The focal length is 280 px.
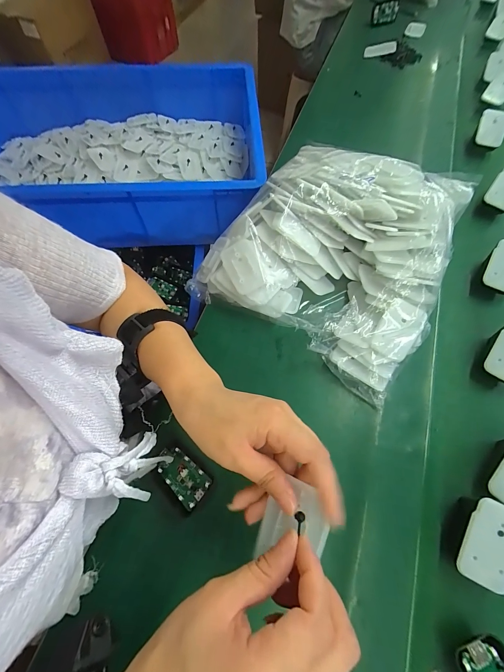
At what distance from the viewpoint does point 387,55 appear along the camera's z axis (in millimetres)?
564

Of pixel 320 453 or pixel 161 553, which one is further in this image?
pixel 161 553

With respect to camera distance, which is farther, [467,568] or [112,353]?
[467,568]

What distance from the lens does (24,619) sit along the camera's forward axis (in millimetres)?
159

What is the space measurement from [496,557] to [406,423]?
0.122 metres

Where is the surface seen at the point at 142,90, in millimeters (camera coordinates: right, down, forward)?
(-250, -560, 636)

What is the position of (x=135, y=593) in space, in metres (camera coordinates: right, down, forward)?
(-0.107, 0.236, 0.256)

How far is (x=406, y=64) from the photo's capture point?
0.563m

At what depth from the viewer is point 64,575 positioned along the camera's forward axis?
185 mm

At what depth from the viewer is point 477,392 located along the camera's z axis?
1.077 ft

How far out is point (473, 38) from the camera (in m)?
0.618

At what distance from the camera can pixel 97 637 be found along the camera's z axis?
204 millimetres

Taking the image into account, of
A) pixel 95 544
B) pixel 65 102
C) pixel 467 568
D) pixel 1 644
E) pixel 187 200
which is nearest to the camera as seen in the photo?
pixel 1 644

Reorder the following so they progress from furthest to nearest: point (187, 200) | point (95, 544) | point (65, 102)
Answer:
1. point (65, 102)
2. point (187, 200)
3. point (95, 544)

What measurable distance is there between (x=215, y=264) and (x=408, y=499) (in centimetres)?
34.4

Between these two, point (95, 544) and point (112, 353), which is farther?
point (95, 544)

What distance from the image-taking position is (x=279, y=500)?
0.636ft

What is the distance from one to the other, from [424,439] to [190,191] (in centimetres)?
47.9

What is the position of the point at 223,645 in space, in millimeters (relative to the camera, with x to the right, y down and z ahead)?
(-14, 154, 139)

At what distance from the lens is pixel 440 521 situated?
273 mm

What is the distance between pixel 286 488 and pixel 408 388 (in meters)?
0.201

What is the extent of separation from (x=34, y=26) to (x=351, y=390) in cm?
206.3

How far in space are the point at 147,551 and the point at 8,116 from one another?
874 millimetres
